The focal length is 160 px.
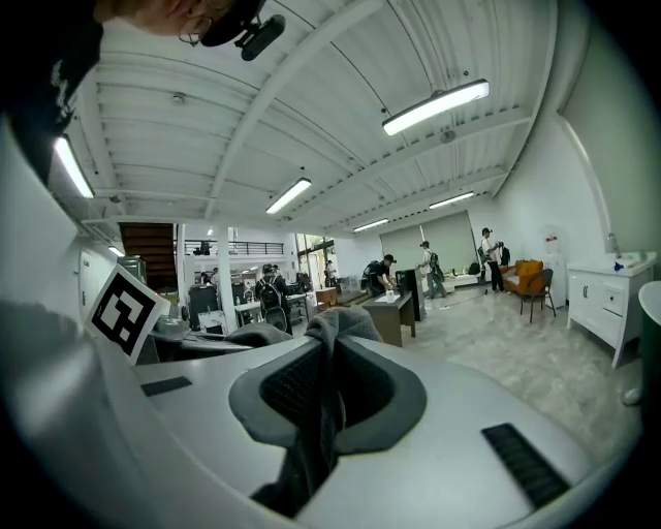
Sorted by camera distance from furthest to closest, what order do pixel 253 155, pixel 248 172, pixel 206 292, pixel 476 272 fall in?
1. pixel 476 272
2. pixel 206 292
3. pixel 248 172
4. pixel 253 155

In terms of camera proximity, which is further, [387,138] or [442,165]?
[442,165]

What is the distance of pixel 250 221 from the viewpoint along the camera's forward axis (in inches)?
143.99

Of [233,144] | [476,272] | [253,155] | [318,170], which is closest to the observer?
[233,144]

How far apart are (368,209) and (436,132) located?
9.224 feet

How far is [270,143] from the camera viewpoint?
5.426 ft

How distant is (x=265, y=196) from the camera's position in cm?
294.8

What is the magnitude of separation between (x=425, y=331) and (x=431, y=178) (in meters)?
3.096

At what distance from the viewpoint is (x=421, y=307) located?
9.134ft

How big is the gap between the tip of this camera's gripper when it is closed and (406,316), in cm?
259.2

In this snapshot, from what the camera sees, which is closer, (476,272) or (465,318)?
(465,318)

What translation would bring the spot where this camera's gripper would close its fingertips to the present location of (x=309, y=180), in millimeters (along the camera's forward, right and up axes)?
(2049, -327, 1215)

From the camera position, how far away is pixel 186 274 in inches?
120.84

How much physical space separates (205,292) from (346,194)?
3829mm

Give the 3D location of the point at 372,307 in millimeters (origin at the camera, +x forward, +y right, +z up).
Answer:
(1823, 489, -587)

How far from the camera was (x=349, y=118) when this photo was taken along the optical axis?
1455 mm

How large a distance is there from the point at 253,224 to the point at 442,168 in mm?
4490

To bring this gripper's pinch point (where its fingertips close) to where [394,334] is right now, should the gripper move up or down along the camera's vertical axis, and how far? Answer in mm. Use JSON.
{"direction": "down", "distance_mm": 814}

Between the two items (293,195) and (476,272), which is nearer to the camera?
(293,195)

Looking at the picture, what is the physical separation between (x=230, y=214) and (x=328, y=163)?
2.626 metres

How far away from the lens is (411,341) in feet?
6.586

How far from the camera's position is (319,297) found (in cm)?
479.4

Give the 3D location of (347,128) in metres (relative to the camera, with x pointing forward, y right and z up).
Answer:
(1.610, 0.192, 1.619)

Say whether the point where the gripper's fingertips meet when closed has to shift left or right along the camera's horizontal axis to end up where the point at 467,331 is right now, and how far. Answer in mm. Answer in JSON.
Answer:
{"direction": "right", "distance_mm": 2007}

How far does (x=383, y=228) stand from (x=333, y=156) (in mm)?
3343

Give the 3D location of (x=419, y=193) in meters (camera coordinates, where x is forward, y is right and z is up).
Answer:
(3.468, 2.201, 1.640)

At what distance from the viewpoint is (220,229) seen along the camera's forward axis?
3073 mm
